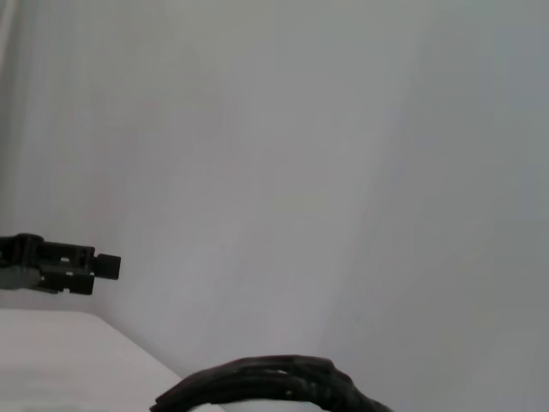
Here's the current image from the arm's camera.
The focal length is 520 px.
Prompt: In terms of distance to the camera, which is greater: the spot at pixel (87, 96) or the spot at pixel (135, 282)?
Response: spot at pixel (87, 96)

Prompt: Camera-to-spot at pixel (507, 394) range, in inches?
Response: 14.6

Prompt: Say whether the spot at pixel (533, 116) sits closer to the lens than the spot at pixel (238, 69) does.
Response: Yep

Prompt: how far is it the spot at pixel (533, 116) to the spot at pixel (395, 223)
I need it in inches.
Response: 5.0

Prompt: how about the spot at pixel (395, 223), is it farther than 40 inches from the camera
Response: Nope

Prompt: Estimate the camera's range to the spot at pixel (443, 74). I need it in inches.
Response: 16.3

